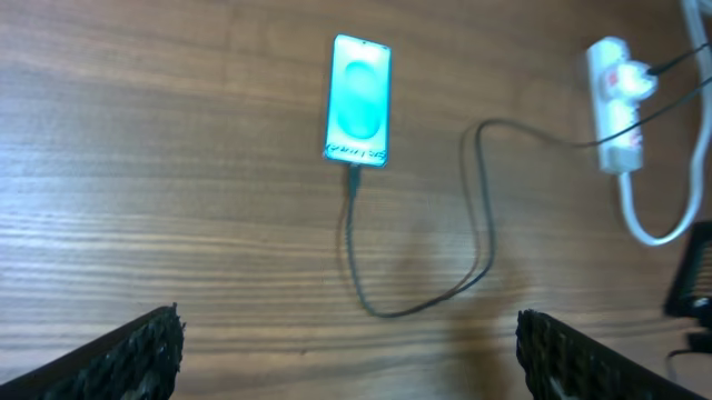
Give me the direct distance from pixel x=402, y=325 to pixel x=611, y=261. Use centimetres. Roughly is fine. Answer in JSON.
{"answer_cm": 34}
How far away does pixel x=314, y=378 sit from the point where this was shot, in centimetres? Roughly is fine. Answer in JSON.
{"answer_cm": 34}
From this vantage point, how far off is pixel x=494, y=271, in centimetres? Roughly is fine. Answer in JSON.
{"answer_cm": 43}
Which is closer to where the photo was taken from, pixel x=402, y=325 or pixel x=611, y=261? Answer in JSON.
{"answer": "pixel x=402, y=325"}
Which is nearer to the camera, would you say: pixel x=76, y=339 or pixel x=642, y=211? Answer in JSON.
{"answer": "pixel x=76, y=339"}
